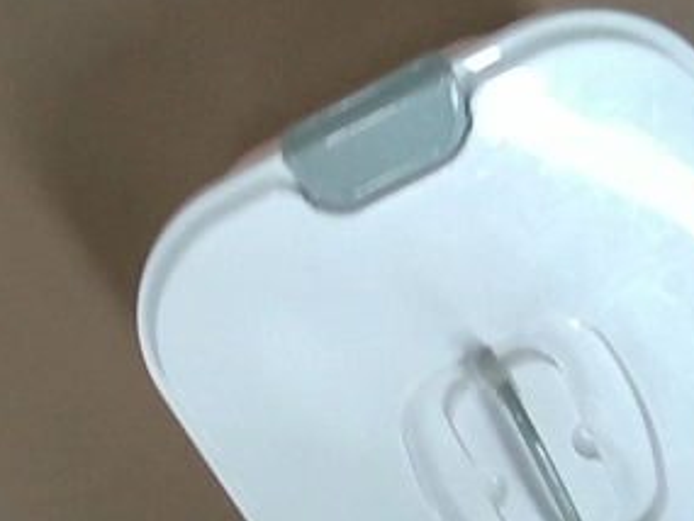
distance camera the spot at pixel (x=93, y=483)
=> 546mm
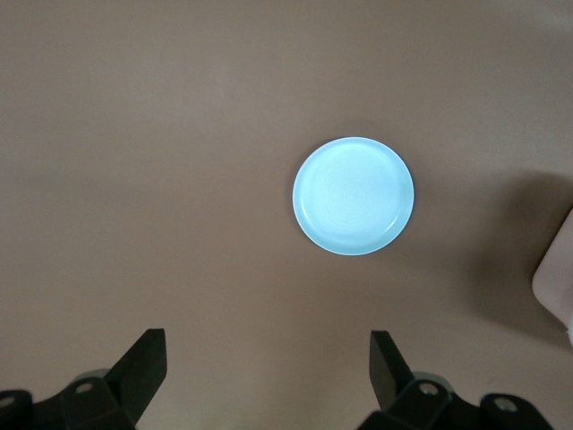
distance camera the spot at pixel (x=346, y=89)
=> 522mm
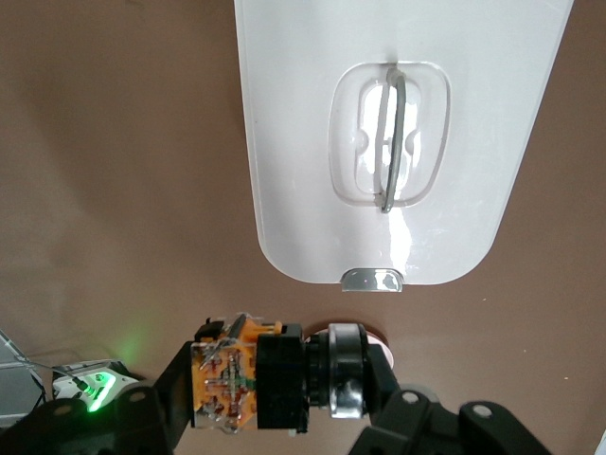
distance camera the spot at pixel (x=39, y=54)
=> 425mm
